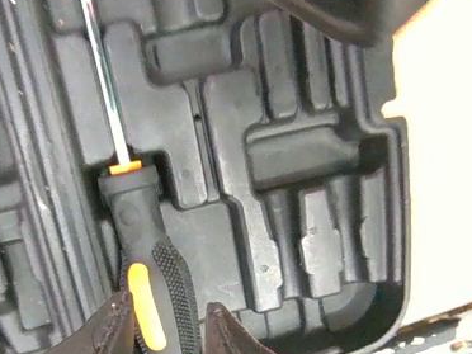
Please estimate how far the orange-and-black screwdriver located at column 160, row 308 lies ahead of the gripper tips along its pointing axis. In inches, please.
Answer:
1.4 inches along the approach axis.
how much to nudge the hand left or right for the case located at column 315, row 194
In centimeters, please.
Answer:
About 6.4 centimeters right, I think.
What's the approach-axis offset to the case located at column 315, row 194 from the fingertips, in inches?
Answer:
3.2 inches or so.
